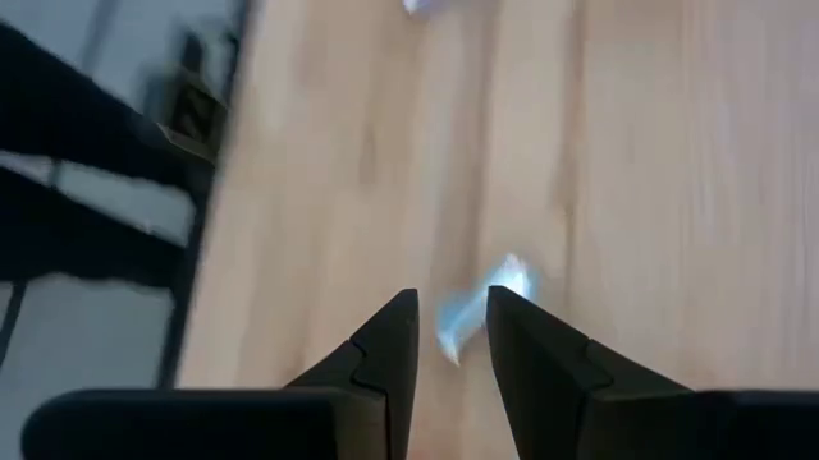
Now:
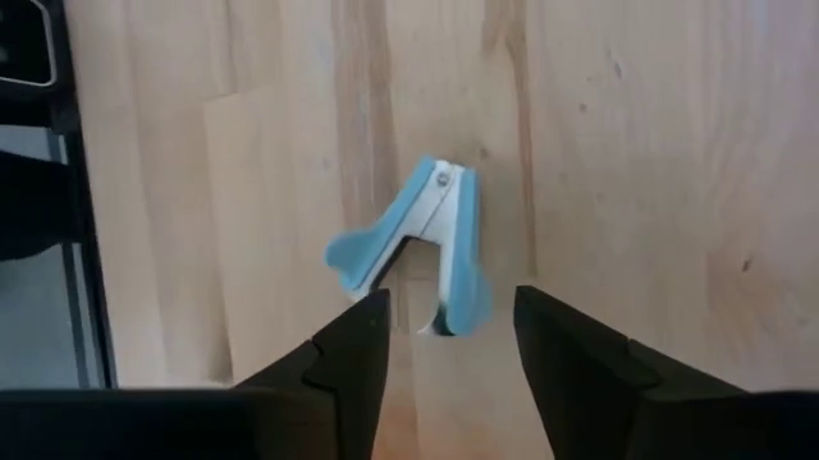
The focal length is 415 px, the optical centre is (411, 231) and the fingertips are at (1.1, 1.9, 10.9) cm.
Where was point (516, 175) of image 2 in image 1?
[561, 285]
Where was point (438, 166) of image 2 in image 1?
[509, 258]
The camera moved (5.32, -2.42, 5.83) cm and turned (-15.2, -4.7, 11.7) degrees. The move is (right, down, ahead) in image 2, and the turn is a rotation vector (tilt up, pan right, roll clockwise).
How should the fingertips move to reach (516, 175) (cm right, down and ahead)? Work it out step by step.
In image 1: (561, 285)
Lens distortion: small
Corrected for the turn = (561, 285) rotated by (15.2, 4.7, -11.7) degrees = (599, 138)
Shift in x = 599 - 516 = 83 px
Pixels from centre = 599 - 411 = 188 px
Depth = (focal length * move right - pixels from centre * move ahead) / shift = (415 * 5.32 - 188 * 5.83) / 83 = (2207.8 - 1096.04) / 83 = 1111.76 / 83 = 13.4 cm
Right of the camera = (x - centre x) * depth / focal length = (516 - 411) * 13.4 / 415 = 3.4 cm
Down from the camera = (y - centre y) * depth / focal length = (175 - 231) * 13.4 / 415 = -1.8 cm
Offset = (right, down, depth) - fingertips = (3.4, -1.8, 13.4) - (1.1, 1.9, 10.9) = (2.3, -3.7, 2.5) cm
Would closing now pinch that exact spot? no
